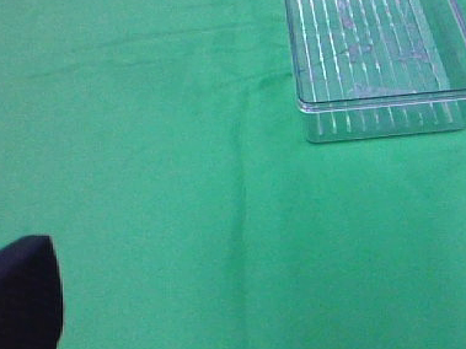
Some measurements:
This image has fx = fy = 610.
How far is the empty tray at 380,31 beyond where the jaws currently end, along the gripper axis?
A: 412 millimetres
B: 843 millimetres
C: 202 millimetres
A
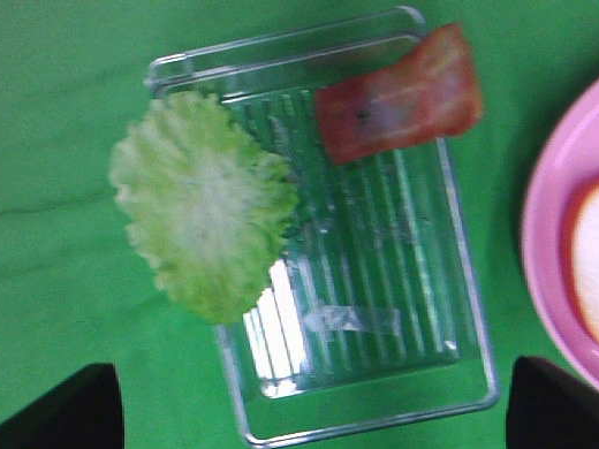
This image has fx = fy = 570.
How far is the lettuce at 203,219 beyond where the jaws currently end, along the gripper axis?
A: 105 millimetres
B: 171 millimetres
B
